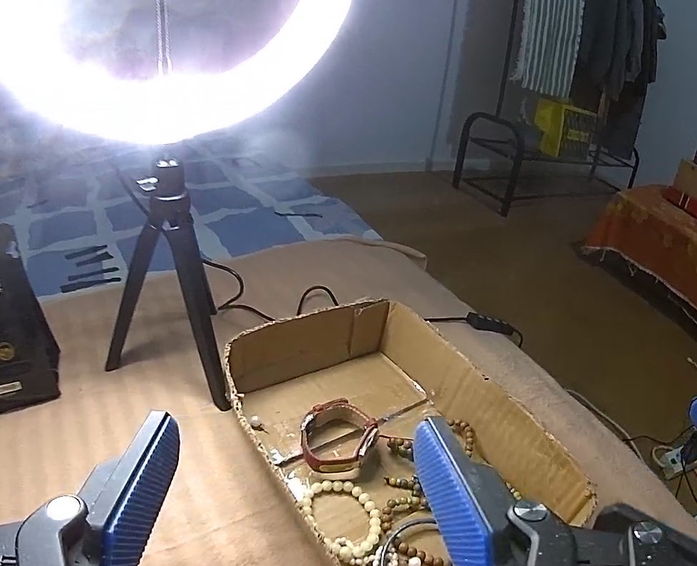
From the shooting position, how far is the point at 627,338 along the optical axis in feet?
3.79

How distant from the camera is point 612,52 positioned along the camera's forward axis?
66.40 inches

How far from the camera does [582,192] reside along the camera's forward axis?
239.6 cm

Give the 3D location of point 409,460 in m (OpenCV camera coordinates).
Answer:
(0.052, 0.143, 0.334)

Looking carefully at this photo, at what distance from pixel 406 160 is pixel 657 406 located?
158.3 centimetres

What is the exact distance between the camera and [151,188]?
0.30m

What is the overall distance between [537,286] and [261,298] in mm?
1098

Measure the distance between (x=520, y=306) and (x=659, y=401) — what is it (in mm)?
507

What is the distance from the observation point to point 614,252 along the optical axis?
1.47m

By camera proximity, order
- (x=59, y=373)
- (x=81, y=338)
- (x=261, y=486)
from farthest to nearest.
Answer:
(x=81, y=338) > (x=59, y=373) > (x=261, y=486)

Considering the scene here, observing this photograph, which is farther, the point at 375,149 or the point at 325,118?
the point at 375,149

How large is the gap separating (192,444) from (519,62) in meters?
1.91

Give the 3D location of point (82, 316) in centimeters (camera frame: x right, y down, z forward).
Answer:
(-29.5, 3.5, 42.5)

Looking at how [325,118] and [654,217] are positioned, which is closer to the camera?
[654,217]

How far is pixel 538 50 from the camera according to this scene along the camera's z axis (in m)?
1.64

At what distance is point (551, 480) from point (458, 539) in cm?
25.3

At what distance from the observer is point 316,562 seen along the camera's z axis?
0.822 ft

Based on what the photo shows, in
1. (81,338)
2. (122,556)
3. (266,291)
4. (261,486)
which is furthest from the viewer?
(266,291)

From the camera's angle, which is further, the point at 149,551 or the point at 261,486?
the point at 261,486

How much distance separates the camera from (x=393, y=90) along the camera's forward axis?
73.05 inches

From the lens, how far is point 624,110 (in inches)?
77.39

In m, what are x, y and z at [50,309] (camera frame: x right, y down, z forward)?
(-0.343, 0.027, 0.425)

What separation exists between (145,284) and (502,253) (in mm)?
1286
